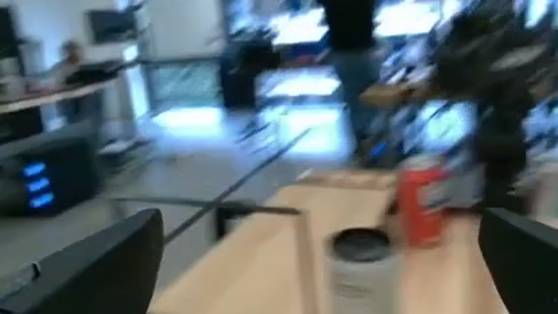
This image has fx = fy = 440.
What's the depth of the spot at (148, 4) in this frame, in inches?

188.0 inches

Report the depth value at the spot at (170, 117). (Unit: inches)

199.2 inches

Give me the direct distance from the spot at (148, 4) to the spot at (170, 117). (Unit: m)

1.266 meters

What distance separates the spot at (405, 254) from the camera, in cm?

63.2 centimeters

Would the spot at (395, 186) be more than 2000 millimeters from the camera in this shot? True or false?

False

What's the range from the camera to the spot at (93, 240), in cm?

8.5 centimeters

